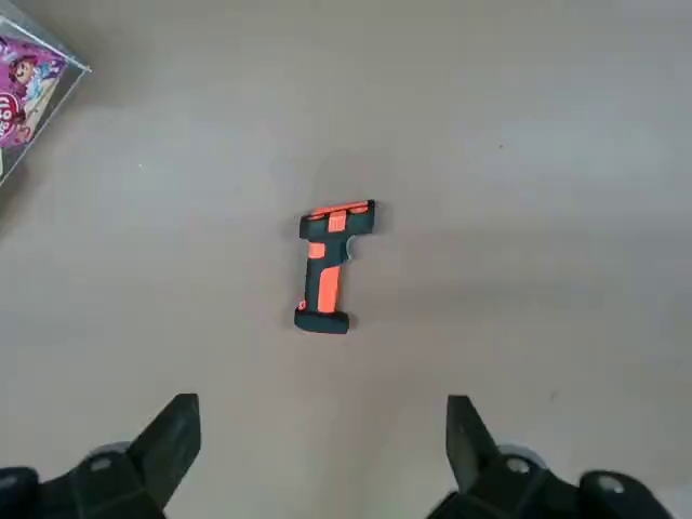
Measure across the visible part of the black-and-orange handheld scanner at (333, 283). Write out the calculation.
Physical span ~ 18.2 cm
Edges: (330, 333), (338, 206)
Apparent span = sqrt((338 - 330)**2 + (333 - 206)**2) = 127 px
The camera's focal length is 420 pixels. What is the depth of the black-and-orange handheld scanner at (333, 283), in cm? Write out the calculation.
Distance = focal length * physical span / apparent span = 420 * 18.2 / 127 = 60.2 cm
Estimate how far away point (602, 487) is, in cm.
8.7
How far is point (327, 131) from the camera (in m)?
0.585
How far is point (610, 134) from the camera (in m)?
0.598
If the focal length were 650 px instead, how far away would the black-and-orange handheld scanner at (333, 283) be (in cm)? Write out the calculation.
Distance = focal length * physical span / apparent span = 650 * 18.2 / 127 = 93.1 cm
